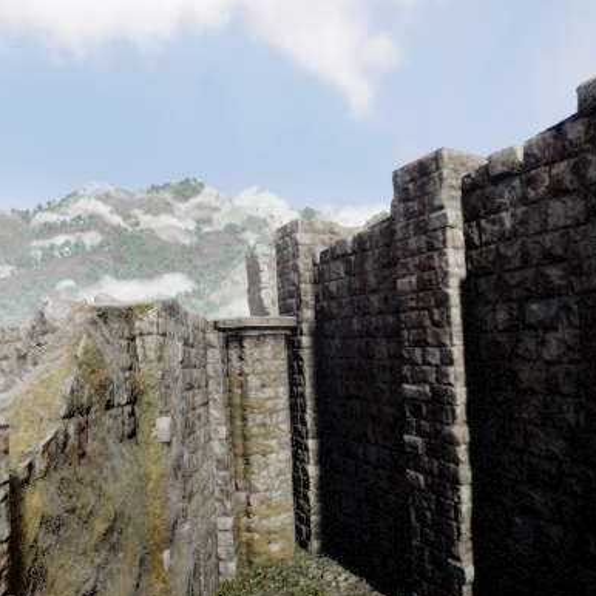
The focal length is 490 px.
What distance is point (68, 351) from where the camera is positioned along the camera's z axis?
4737mm

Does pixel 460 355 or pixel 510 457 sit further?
pixel 460 355

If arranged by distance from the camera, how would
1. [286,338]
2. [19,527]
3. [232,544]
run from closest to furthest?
[19,527], [232,544], [286,338]

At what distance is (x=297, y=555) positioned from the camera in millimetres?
11838

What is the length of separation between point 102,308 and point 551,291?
6110mm

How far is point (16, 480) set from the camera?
352 cm

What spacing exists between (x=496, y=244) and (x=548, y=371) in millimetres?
2192

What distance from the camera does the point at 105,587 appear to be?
4.95m

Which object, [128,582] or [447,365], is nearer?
[128,582]

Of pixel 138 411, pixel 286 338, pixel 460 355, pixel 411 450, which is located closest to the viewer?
pixel 138 411

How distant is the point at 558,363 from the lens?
7107mm

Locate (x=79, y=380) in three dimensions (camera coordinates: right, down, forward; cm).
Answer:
(-212, 81, 470)

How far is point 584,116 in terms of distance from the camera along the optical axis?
7.08m

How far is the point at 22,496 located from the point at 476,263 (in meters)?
7.37

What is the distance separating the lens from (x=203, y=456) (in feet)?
33.5

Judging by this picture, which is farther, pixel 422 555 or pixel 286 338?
pixel 286 338

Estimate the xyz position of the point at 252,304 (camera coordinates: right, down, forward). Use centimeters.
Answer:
(-222, 46, 2419)

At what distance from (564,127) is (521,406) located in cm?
404

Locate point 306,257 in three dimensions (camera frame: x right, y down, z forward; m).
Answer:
(0.21, -0.98, 13.03)

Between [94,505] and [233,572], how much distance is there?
7503 millimetres

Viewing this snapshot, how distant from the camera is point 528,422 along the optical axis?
7.42 metres

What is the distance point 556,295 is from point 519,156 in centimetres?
220

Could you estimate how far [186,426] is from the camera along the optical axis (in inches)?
349
